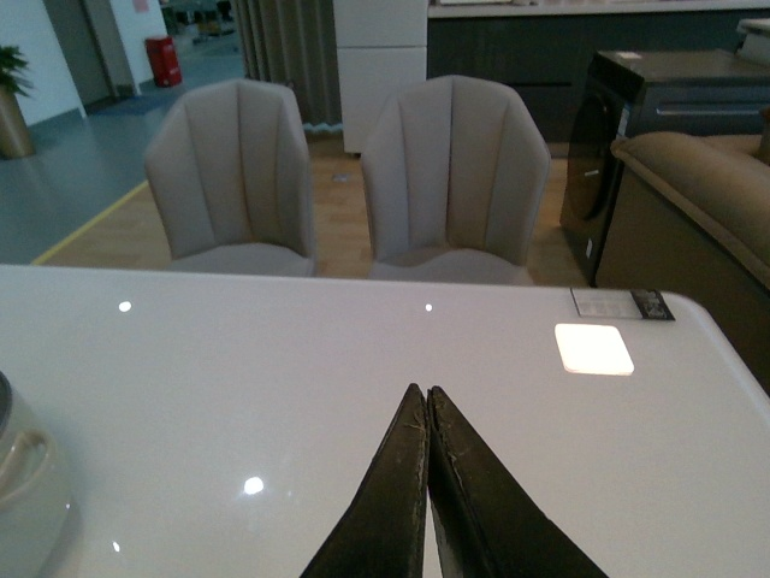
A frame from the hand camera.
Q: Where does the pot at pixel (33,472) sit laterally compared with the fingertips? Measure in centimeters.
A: The lateral move that lines the hand up with the pot at pixel (33,472) is 27.6 cm left.
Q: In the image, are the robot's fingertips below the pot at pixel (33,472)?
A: No.
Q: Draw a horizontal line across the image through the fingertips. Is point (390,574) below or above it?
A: In the image, point (390,574) is below the fingertips.
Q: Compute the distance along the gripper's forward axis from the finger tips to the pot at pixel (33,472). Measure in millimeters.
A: The fingertips would come level with the pot at pixel (33,472) after a forward move of 167 mm.
